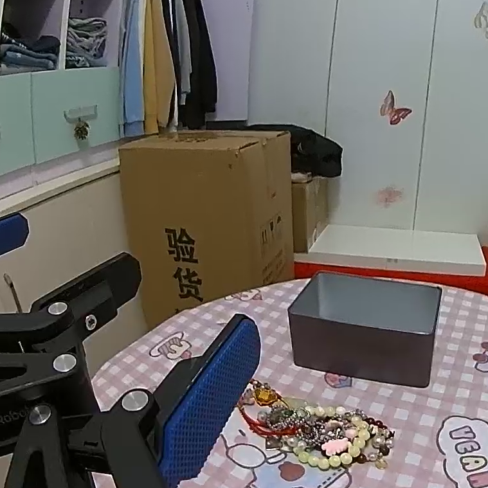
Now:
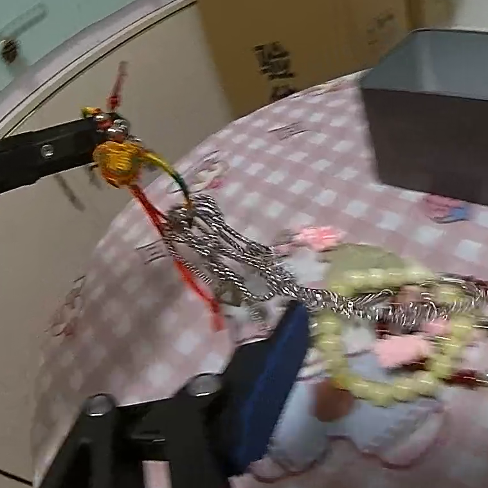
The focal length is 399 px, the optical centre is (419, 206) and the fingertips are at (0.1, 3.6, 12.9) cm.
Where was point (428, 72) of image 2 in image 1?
[324, 305]
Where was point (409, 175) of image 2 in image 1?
[315, 361]
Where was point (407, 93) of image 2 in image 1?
[312, 318]
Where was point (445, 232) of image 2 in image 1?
[338, 392]
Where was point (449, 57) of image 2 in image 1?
[337, 294]
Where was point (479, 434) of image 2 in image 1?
[368, 481]
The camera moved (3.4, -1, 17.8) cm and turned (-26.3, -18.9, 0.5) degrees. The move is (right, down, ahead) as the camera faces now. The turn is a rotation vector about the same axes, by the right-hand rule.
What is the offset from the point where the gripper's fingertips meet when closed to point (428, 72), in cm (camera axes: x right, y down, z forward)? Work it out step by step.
In image 1: (324, 305)
Lens distortion: too large to triangulate
Estimated depth ≈ 20.2 cm
Right of the camera ≈ 0.5 cm
Down from the camera ≈ -7.0 cm
From the fingertips = (right, down, depth) - fingertips = (0.5, -7.0, 20.2) - (0.1, 3.6, 12.9) = (0.4, -10.6, 7.3) cm
Is that point where the fingertips would close? no
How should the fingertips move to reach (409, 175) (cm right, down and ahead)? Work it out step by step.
In image 1: (315, 361)
Lens distortion: too large to triangulate
Estimated depth ≈ 22.7 cm
Right of the camera = (x - centre x) * depth / focal length = (409 - 419) * 22.7 / 399 = -0.6 cm
Down from the camera = (y - centre y) * depth / focal length = (175 - 206) * 22.7 / 399 = -1.8 cm
From the fingertips = (right, down, depth) - fingertips = (-0.6, -1.8, 22.7) - (0.1, 3.6, 12.9) = (-0.7, -5.4, 9.8) cm
Is that point where the fingertips would close? no
